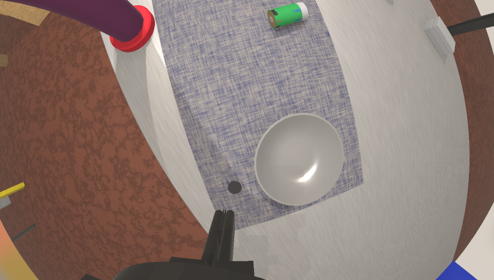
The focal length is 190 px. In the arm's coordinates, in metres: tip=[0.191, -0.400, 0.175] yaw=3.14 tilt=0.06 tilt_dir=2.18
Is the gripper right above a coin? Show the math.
Coin: pixel (235, 187)
Where the gripper would land: (231, 161)
Gap right in the image ≈ 0.005 m
Gap up in the image ≈ -0.046 m
Image right, in the arm's axes = (cos(yaw), sin(yaw)) = (cos(3.14), sin(3.14)) = (-1.000, 0.002)
Image up, in the arm's axes = (-sin(yaw), cos(yaw)) = (-0.002, -1.000)
Move = gap right * image right + gap up * image up = 0.005 * (-1.000, 0.002) + (-0.046) * (-0.002, -1.000) = (-0.005, 0.046) m
Goal = tip + move = (0.191, -0.400) + (-0.005, 0.046) = (0.186, -0.354) m
Distance to move = sqrt((-0.005)^2 + 0.046^2) = 0.046 m
Lined up (within 0.02 m)? 0.046 >= 0.02, so no
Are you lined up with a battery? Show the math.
Battery: pixel (287, 14)
Where the gripper would land: (231, 161)
Gap right in the image ≈ 0.092 m
Gap up in the image ≈ 0.237 m
Image right, in the arm's axes = (cos(yaw), sin(yaw)) = (cos(3.14), sin(3.14)) = (-1.000, 0.002)
Image up, in the arm's axes = (-sin(yaw), cos(yaw)) = (-0.002, -1.000)
Move = gap right * image right + gap up * image up = 0.092 * (-1.000, 0.002) + 0.237 * (-0.002, -1.000) = (-0.092, -0.237) m
Goal = tip + move = (0.191, -0.400) + (-0.092, -0.237) = (0.099, -0.637) m
Distance to move = sqrt((-0.092)^2 + (-0.237)^2) = 0.254 m
Lined up (within 0.02 m)? 0.254 >= 0.02, so no
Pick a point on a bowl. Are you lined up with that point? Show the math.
Bowl: pixel (299, 159)
Where the gripper would land: (231, 161)
Gap right in the image ≈ 0.115 m
Gap up in the image ≈ 0.000 m
Image right, in the arm's axes = (cos(yaw), sin(yaw)) = (cos(3.14), sin(3.14)) = (-1.000, 0.002)
Image up, in the arm's axes = (-sin(yaw), cos(yaw)) = (-0.002, -1.000)
Move = gap right * image right + gap up * image up = 0.115 * (-1.000, 0.002) + 0.000 * (-0.002, -1.000) = (-0.115, 0.000) m
Goal = tip + move = (0.191, -0.400) + (-0.115, 0.000) = (0.076, -0.400) m
Distance to move = sqrt((-0.115)^2 + 0.000^2) = 0.115 m
Lined up (within 0.02 m)? 0.115 >= 0.02, so no
